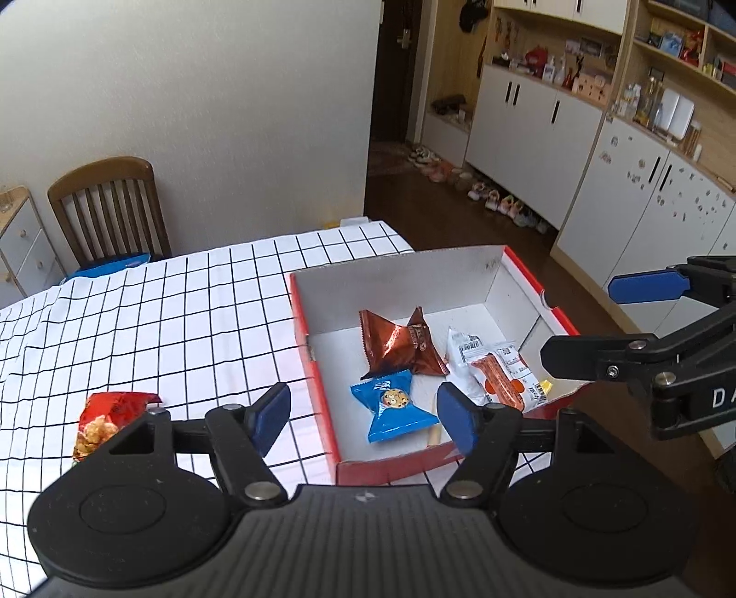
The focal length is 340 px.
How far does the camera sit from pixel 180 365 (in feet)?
1.26

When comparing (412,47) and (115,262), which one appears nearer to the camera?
(115,262)

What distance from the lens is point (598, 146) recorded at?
1.34 m

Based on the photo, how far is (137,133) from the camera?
2.685 feet

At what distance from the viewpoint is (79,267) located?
0.97 meters

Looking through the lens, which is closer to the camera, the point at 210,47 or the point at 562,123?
the point at 210,47

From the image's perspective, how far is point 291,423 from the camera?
0.35 m

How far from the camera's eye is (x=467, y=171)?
2.42m

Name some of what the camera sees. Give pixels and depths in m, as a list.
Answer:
- brown packet (400, 343): 0.369 m
- blue cookie packet (391, 407): 0.322 m
- red snack packet (108, 414): 0.259 m
- red-and-white cardboard box (313, 368): 0.277 m
- wooden chair (108, 207): 0.903 m
- orange packet (504, 382): 0.320 m

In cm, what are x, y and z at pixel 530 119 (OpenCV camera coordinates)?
(101.2, -113.7, 169.6)

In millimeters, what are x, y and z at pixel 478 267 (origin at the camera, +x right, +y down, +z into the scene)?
(151, -52, 434)

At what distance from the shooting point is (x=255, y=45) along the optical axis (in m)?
0.80

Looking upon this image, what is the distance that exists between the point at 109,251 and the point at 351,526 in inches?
53.15

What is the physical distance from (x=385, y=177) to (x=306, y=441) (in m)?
2.41

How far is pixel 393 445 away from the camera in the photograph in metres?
0.34

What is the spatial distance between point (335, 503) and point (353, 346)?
1.207ft

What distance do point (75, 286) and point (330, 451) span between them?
1.758 ft

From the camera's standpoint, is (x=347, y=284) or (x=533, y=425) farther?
(x=347, y=284)
